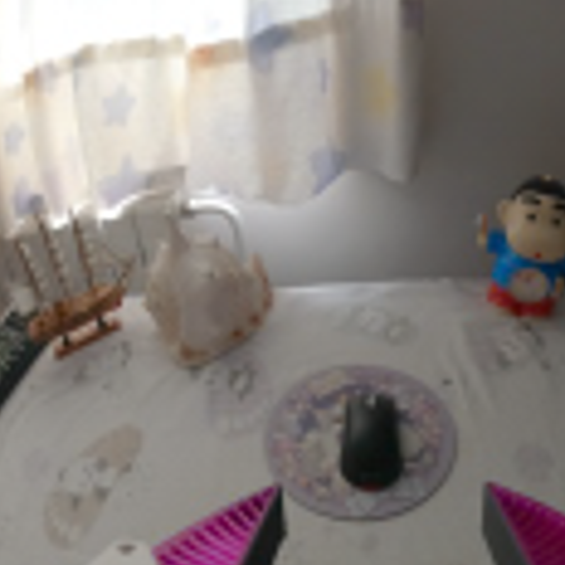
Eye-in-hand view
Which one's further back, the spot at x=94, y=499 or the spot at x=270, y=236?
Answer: the spot at x=270, y=236
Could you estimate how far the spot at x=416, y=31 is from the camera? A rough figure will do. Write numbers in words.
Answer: sixty centimetres
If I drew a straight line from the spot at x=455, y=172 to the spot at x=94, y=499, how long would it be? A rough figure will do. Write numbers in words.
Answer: eighty-four centimetres
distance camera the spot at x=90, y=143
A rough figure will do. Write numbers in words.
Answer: seventy-six centimetres
